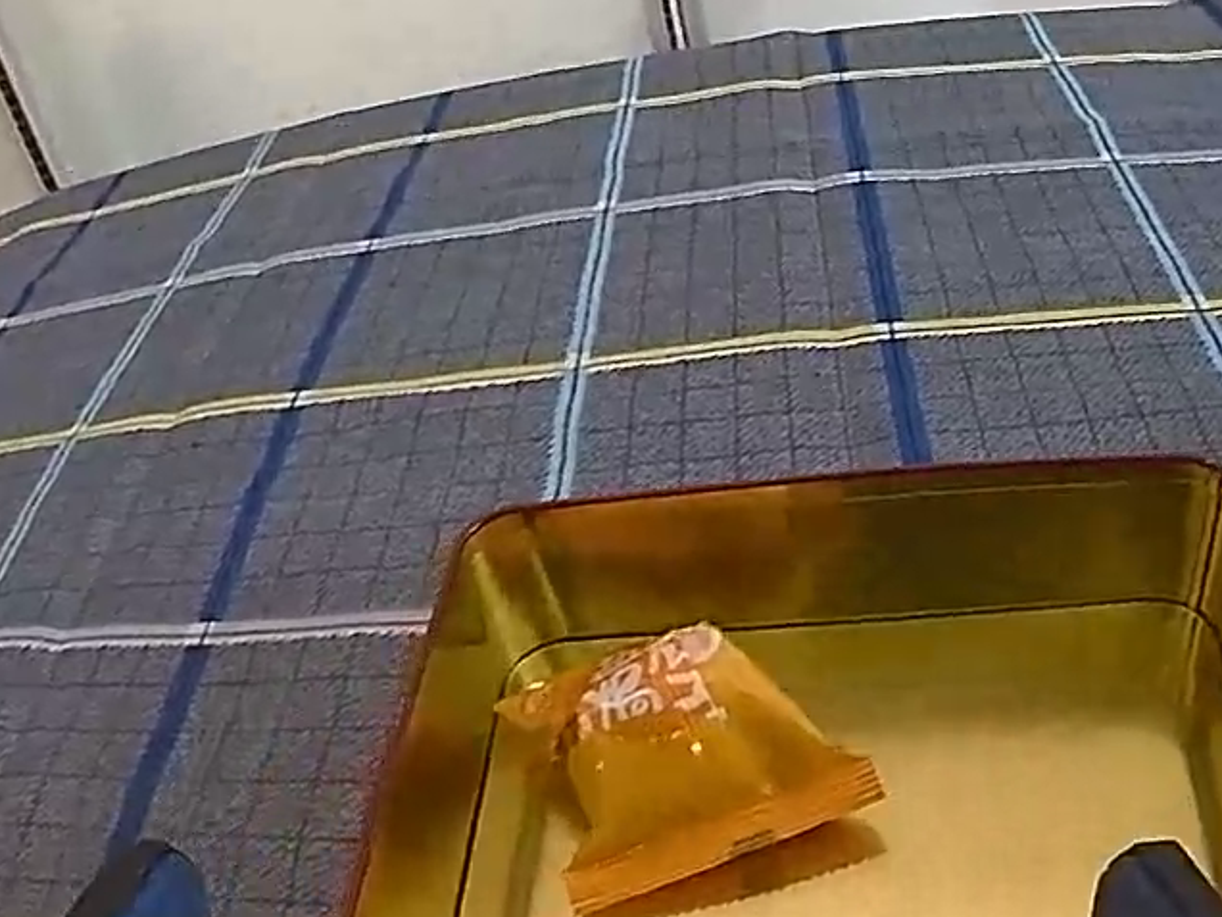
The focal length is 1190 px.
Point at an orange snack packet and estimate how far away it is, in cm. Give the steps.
Location: (694, 760)
Edges: (649, 642), (732, 857)
Size in pixels = sqrt((732 - 649)**2 + (857 - 642)**2) = 230 px
Actual size ~ 4.8 cm
Depth = focal length * actual size / size in pixels = 1190 * 4.8 / 230 = 24.8 cm
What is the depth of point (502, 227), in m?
0.479
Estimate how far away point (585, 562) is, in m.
0.275
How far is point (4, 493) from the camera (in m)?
0.413
